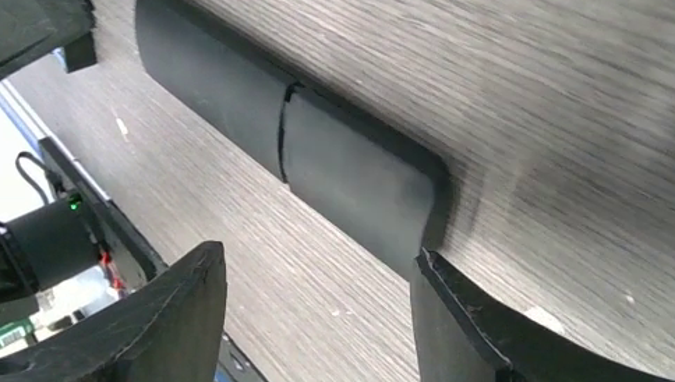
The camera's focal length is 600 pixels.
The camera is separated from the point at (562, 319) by 147 millimetres.
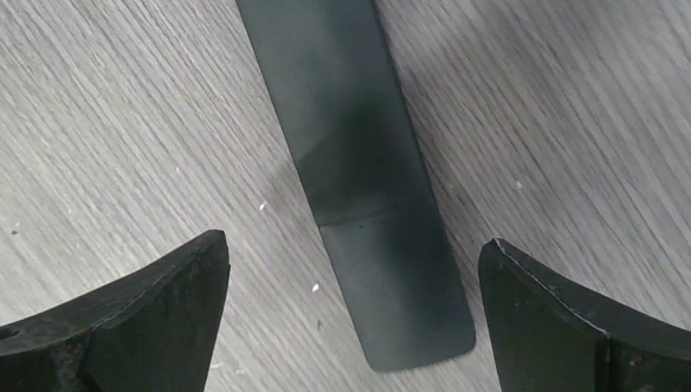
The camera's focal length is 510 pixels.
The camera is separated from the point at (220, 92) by 170 millimetres.
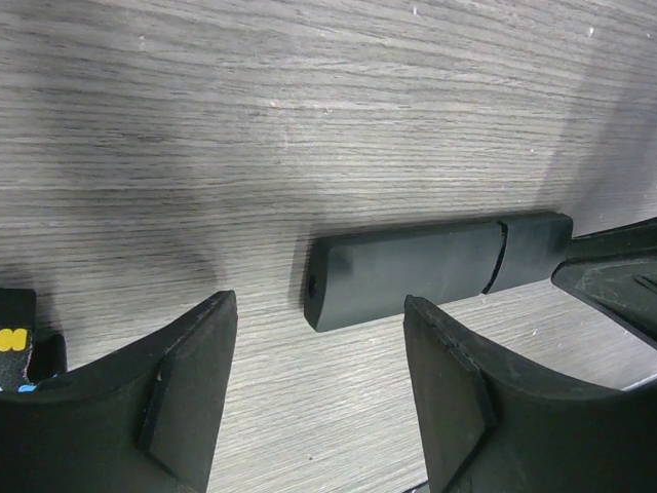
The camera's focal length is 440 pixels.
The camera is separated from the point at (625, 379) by 463 millimetres.
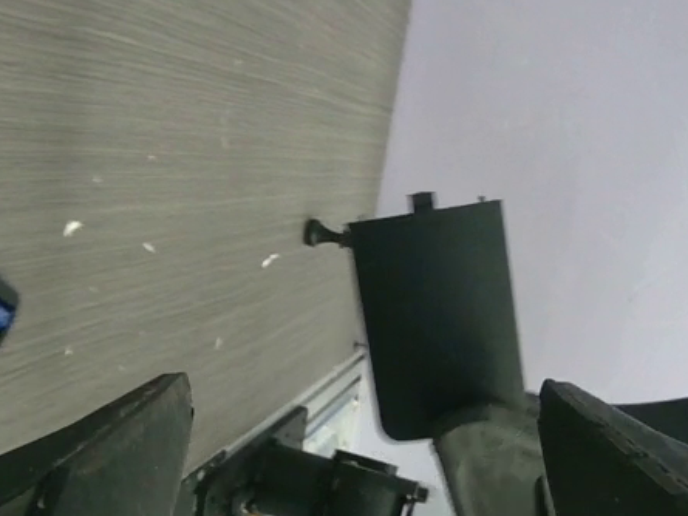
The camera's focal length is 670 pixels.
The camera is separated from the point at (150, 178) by 377 millimetres.
